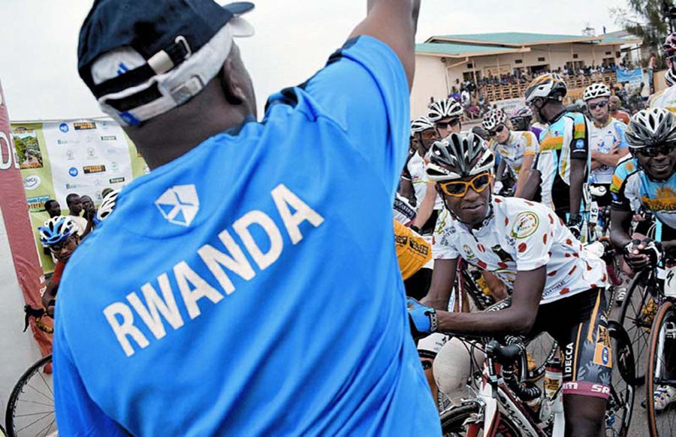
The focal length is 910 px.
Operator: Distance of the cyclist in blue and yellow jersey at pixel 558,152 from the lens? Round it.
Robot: 472 centimeters
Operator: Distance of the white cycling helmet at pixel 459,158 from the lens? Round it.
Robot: 311 centimeters
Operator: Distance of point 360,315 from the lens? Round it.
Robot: 179 centimeters
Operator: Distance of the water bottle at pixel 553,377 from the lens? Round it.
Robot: 318 centimeters
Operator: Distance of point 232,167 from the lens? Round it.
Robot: 177 centimeters
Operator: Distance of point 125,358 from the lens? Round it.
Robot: 178 centimeters
